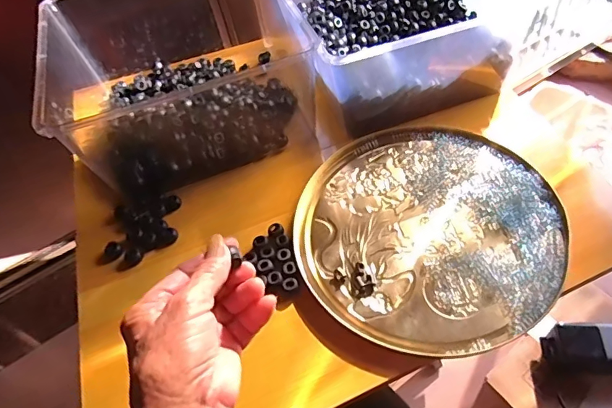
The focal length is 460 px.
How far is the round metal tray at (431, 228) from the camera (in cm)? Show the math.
Edges: (293, 238), (570, 238)
True size ≈ 31.2 cm
Size in pixels = 570 - 293 = 277 px
Distance from the camera = focal length × true size / size in pixels = 460 × 31.2 / 277 = 51.8 cm
